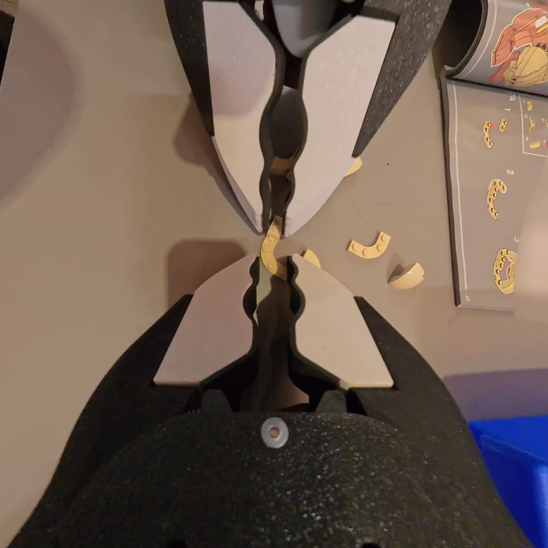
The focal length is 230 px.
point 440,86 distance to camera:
19.1cm
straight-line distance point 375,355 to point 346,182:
13.2cm
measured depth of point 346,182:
16.5cm
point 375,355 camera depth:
7.2cm
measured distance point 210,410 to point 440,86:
27.9cm
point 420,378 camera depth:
6.5cm
